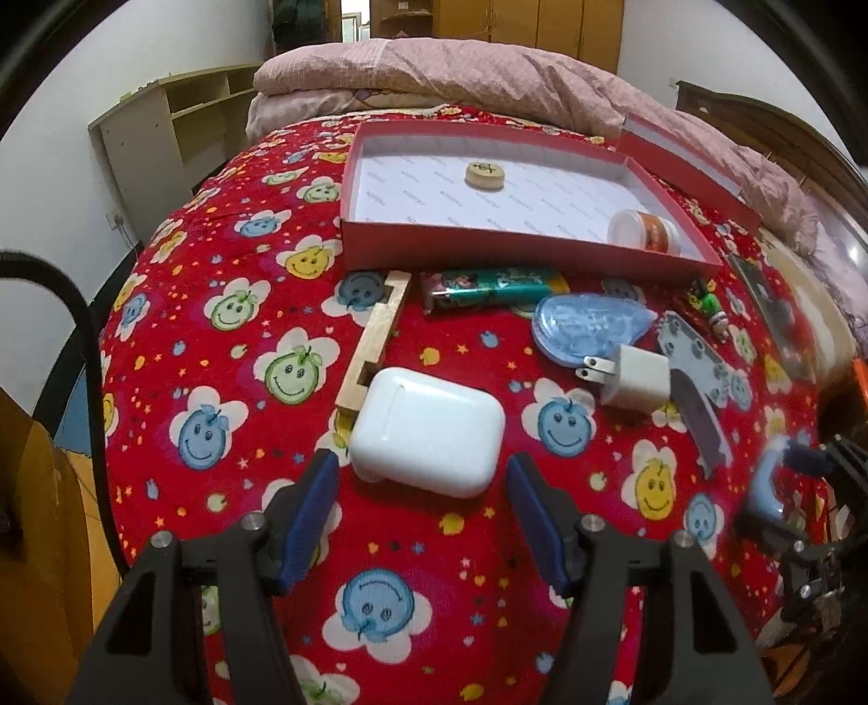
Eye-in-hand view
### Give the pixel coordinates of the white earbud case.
(428, 431)

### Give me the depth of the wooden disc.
21.7 centimetres

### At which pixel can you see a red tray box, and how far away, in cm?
(521, 247), 16.0 centimetres

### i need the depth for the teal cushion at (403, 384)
I don't see any teal cushion in this image.

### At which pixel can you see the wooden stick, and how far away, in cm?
(374, 341), 14.4 centimetres

